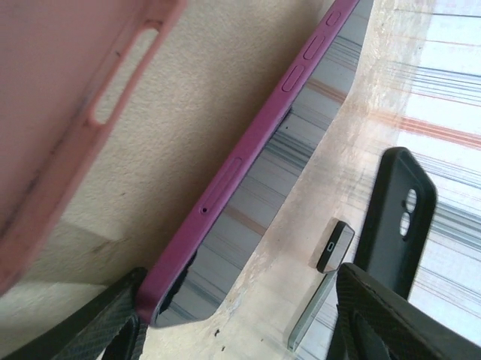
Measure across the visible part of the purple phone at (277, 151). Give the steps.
Physical span ≈ 12.9 cm
Edge pixels: (158, 326), (367, 21)
Span in pixels = √((367 - 158)² + (326 - 21)²) = 370 px
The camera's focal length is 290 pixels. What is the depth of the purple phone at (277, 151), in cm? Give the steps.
Depth = focal length · physical span / span in pixels = 290 · 12.9 / 370 = 10.1 cm
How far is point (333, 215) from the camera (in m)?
0.340
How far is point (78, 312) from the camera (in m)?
0.066
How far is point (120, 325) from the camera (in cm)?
7.5
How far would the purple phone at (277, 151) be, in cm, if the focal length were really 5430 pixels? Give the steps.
Depth = focal length · physical span / span in pixels = 5430 · 12.9 / 370 = 189.3 cm
